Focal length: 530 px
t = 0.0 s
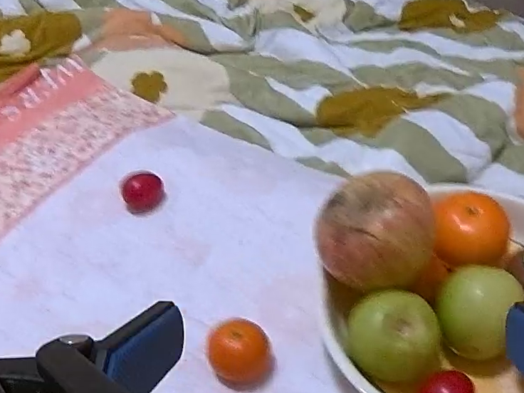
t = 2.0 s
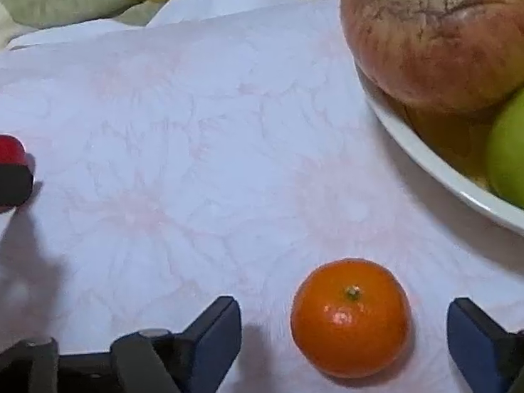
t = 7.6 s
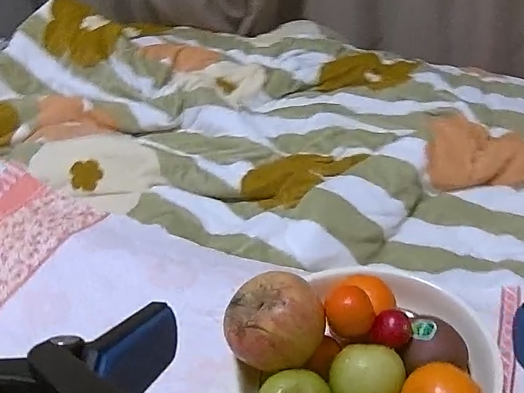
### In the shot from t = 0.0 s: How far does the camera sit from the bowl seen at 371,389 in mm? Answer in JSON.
{"estimate_mm": 260}

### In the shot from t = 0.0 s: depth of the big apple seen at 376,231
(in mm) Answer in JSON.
{"estimate_mm": 282}

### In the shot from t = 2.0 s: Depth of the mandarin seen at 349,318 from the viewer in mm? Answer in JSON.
{"estimate_mm": 130}

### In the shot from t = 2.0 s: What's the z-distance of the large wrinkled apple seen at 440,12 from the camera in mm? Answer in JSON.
{"estimate_mm": 148}

